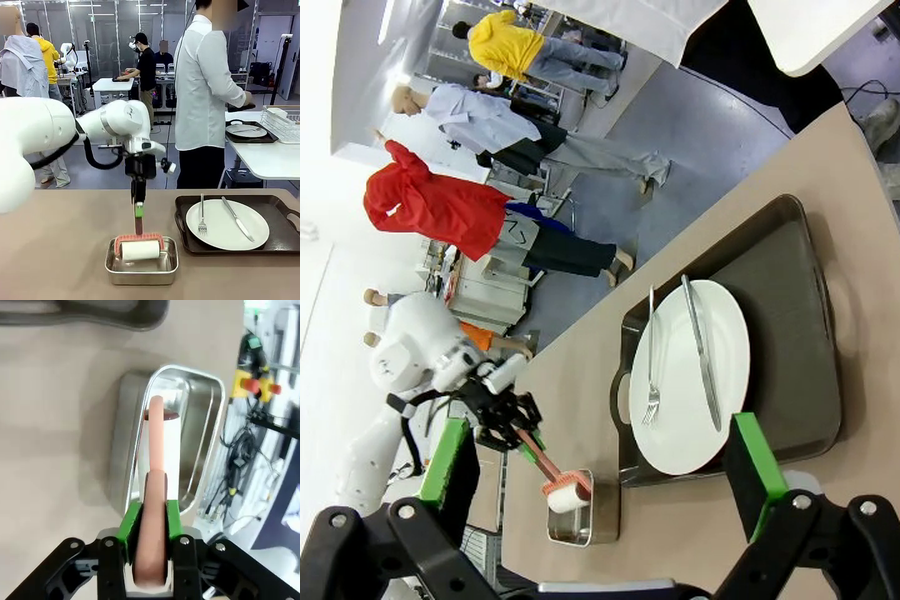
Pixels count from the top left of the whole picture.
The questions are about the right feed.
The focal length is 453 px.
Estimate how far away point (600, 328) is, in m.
0.903
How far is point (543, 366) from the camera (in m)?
1.174
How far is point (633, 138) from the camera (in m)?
3.188
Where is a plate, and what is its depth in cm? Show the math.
Location: (690, 376)
Edge pixels: (670, 473), (709, 280)
Span in pixels = √((709 - 670)² + (473 - 280)²) = 197 px
Actual span ≈ 25.5 cm
Depth = focal length · actual span / span in pixels = 453 · 25.5 / 197 = 58.6 cm
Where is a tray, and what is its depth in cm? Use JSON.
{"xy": [796, 314], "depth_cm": 46.0}
